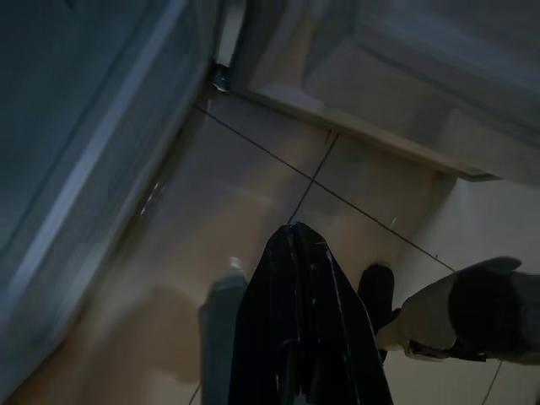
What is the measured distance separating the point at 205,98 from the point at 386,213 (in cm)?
42.9

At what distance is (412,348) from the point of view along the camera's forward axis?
468mm

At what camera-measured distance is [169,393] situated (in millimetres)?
612

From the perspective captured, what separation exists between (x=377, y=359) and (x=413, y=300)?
0.43 m

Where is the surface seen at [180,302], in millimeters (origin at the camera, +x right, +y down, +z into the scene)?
(-167, 185, 624)

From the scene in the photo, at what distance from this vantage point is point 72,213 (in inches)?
11.91

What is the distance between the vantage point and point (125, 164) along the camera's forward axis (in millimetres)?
461

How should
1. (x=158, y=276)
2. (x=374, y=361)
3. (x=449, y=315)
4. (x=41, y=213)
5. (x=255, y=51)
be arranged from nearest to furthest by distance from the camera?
(x=374, y=361)
(x=41, y=213)
(x=449, y=315)
(x=255, y=51)
(x=158, y=276)

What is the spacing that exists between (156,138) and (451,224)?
62.4 cm

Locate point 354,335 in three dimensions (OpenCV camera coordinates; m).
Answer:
(0.016, 0.026, 0.067)

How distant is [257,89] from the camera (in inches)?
22.63

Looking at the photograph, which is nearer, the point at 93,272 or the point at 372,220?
the point at 93,272

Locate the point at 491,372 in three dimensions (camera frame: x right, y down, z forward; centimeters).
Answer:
(48.8, 38.3, 76.3)

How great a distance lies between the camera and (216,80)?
0.62 metres

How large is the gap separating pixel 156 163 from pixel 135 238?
0.15 metres

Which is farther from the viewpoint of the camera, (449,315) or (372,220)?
(372,220)

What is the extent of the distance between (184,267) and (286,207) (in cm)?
22.1

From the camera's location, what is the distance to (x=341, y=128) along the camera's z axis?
27.03 inches

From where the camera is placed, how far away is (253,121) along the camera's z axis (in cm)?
66.1

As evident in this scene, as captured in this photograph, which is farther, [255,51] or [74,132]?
[255,51]

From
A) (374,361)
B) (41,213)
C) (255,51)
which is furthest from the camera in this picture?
(255,51)

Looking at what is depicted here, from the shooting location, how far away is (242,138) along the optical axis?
0.66m

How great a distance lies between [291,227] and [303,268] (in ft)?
0.07
